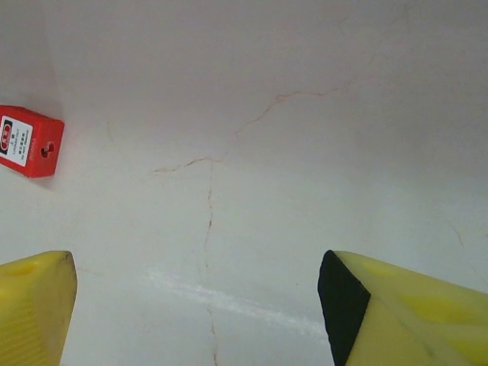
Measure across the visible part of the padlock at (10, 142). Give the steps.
Real size ≈ 4.0 cm
Edge pixels: (3, 164), (24, 107)
Size in the image = √((24 − 3)² + (164 − 107)²) = 61 px
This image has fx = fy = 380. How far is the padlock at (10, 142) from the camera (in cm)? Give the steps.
Depth = focal length × real size / size in the image = 380 × 4.0 / 61 = 24.9 cm
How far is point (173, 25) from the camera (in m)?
0.21
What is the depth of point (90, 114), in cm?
24.2
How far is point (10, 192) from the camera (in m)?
0.28
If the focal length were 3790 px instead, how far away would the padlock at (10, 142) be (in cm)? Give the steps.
Depth = focal length × real size / size in the image = 3790 × 4.0 / 61 = 248.5 cm
